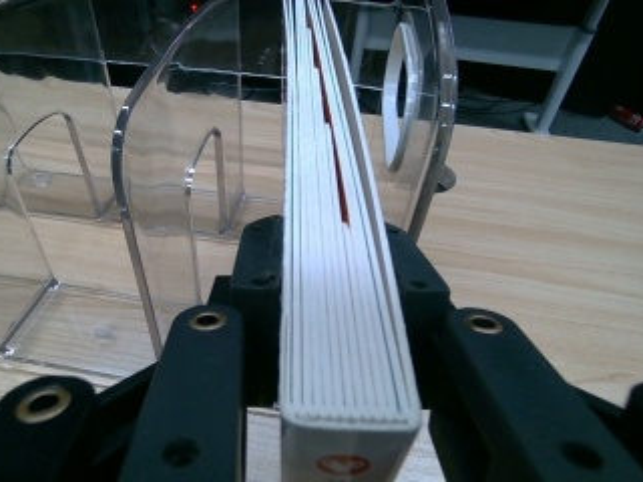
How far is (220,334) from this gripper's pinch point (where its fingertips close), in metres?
0.048

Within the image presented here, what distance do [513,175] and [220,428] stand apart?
0.329 m

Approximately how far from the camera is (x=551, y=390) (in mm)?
61

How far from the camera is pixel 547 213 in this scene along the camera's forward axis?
303 millimetres

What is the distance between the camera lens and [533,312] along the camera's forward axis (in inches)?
9.39

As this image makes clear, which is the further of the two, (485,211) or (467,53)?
(467,53)

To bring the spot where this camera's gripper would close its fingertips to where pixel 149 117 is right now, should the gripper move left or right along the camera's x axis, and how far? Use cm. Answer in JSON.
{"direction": "left", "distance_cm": 5.1}

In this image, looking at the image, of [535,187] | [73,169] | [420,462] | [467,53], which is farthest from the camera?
[467,53]

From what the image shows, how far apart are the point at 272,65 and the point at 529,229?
19.0 cm

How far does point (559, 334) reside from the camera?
230mm

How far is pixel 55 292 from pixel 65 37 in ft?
0.420

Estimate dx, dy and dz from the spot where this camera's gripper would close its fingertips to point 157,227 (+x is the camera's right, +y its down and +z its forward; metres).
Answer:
(-0.055, -0.011, 0.032)

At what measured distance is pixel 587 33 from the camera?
145.8 cm

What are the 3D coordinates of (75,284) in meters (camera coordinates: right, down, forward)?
(-0.131, 0.023, 0.222)

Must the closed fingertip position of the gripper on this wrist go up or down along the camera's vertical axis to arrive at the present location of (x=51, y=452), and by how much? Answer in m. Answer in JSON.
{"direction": "down", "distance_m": 0.018}

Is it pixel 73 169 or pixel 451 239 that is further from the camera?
pixel 73 169

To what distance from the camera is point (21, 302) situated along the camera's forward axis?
191mm

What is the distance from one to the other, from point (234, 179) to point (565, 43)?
165.3cm

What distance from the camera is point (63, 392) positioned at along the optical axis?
0.057m

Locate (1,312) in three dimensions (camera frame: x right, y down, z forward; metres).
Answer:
(-0.141, 0.031, 0.179)

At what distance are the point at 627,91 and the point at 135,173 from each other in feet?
7.190

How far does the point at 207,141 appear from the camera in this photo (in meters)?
0.202

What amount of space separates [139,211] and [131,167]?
0.049 ft

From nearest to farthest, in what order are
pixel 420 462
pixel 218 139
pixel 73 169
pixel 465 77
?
pixel 420 462 → pixel 218 139 → pixel 73 169 → pixel 465 77

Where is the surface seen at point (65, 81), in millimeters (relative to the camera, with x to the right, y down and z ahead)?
(-129, -81, 209)

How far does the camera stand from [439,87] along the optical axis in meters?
0.099

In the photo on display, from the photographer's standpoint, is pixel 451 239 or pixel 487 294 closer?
pixel 487 294
